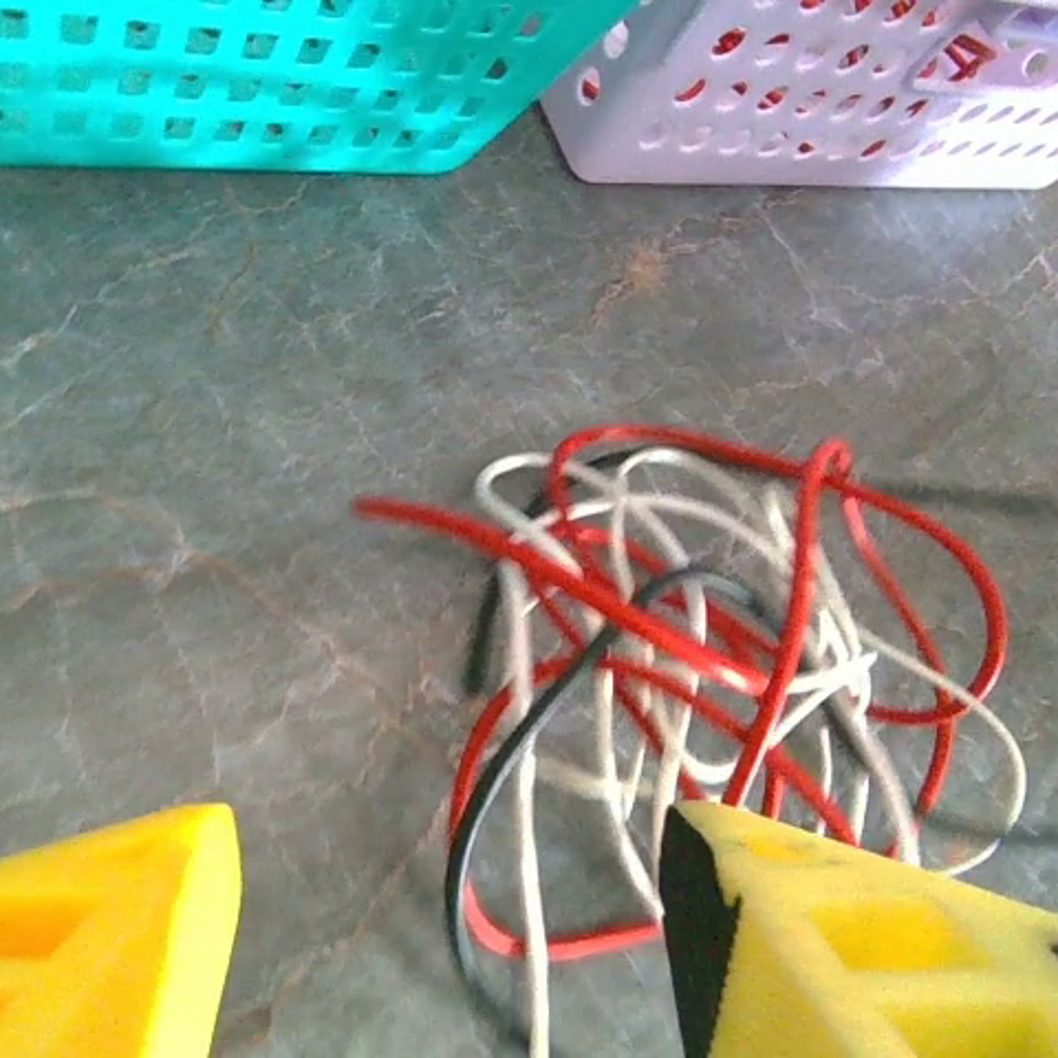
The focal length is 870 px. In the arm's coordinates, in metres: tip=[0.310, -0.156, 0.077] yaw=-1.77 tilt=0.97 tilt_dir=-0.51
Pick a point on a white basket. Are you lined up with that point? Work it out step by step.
White basket: at (849, 93)
Spot straight below the gripper: (294, 890)
Gap right in the image ≈ 0.130 m
Gap up in the image ≈ 0.203 m
Image right, in the arm's axes = (cos(yaw), sin(yaw)) = (cos(-1.77), sin(-1.77)) = (-0.198, -0.980)
Image up, in the arm's axes = (-sin(yaw), cos(yaw)) = (0.980, -0.198)
Move = gap right · image right + gap up · image up = 0.130 · (-0.198, -0.980) + 0.203 · (0.980, -0.198) = (0.173, -0.168) m
Target = tip + move = (0.310, -0.156) + (0.173, -0.168) = (0.483, -0.324) m
Length of the move = √(0.173² + (-0.168)²) = 0.241 m
Lined up (within 0.02 m)? 0.241 ≥ 0.02, so no
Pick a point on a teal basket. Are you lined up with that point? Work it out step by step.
Teal basket: at (320, 87)
Spot straight below the gripper: (294, 890)
Gap right in the image ≈ -0.014 m (measured parallel to the ground, though from here the point appears right of the landing spot)
Gap up in the image ≈ 0.147 m
Image right, in the arm's axes = (cos(yaw), sin(yaw)) = (cos(-1.77), sin(-1.77)) = (-0.198, -0.980)
Image up, in the arm's axes = (-sin(yaw), cos(yaw)) = (0.980, -0.198)
Move = gap right · image right + gap up · image up = -0.014 · (-0.198, -0.980) + 0.147 · (0.980, -0.198) = (0.147, -0.015) m
Target = tip + move = (0.310, -0.156) + (0.147, -0.015) = (0.457, -0.171) m
Length of the move = √(0.147² + (-0.015)²) = 0.148 m
Lined up (within 0.02 m)? 0.148 ≥ 0.02, so no
